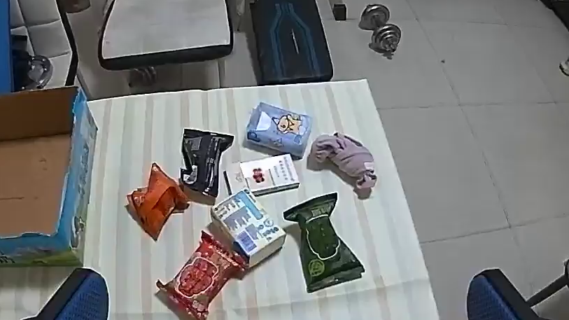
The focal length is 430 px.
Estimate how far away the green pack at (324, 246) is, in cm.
65.0
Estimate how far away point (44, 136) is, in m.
0.672
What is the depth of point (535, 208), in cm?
152.5
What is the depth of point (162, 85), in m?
1.705
